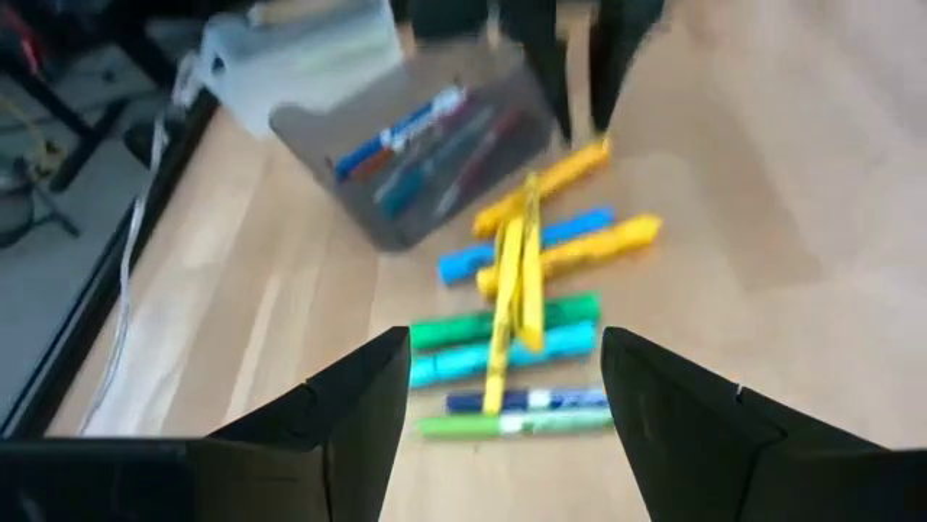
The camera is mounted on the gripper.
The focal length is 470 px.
the green marker located at column 461, row 328 forward separation from the jaw tips along the gripper's axis (inches):
6
claw tip to the yellow marker located at column 632, row 234 distance (inches):
8
L/R of the green marker located at column 461, row 328 w.r.t. gripper:
left
forward gap from fingertips along the gripper's axis to the blue marker located at column 461, row 263 (inches):
8
the blue marker located at column 461, row 263 L/R of the jaws:
left
